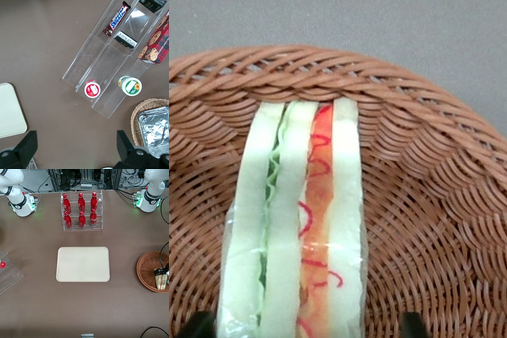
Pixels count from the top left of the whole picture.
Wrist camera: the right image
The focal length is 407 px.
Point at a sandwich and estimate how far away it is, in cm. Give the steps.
Pixel: (297, 274)
Edges: (222, 268), (366, 271)
Apparent size = √((366 - 222)² + (271 - 268)²) = 144 px
Physical size ≈ 5.2 cm
Distance from the camera = focal length · physical size / apparent size = 407 · 5.2 / 144 = 14.7 cm
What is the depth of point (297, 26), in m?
0.227
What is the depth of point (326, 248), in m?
0.149
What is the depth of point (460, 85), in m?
0.239
